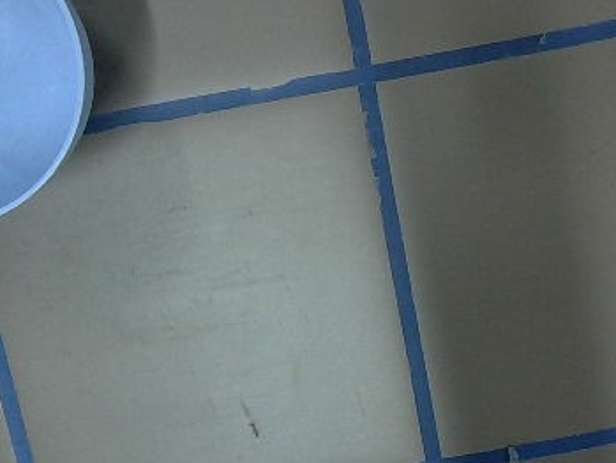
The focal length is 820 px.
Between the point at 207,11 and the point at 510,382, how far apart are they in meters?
0.28

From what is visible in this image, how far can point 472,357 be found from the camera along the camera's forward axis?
482mm

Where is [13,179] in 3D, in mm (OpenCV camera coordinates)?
(-151, -27, 443)

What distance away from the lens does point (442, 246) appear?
47.2 centimetres

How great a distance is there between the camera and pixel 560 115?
0.45 meters

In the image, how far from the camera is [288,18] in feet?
1.50

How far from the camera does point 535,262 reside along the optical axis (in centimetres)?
46.9

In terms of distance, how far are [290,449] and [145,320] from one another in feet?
0.38

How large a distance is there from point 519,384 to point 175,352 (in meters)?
0.21

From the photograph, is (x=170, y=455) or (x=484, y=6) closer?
(x=484, y=6)

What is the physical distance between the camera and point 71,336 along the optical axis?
500mm

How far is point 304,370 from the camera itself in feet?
1.61

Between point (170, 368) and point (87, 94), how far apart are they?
0.566 feet

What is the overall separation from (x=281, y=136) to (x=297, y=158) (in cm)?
1.5

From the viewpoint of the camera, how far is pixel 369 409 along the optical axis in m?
0.49

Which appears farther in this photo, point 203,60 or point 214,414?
point 214,414

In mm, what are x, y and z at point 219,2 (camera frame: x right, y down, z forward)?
(-48, -126, 457)

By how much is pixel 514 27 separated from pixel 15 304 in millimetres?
328

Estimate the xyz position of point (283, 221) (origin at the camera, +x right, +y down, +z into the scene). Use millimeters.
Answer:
(-14, -6, 477)

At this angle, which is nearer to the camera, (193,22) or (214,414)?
(193,22)

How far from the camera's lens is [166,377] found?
0.50 m
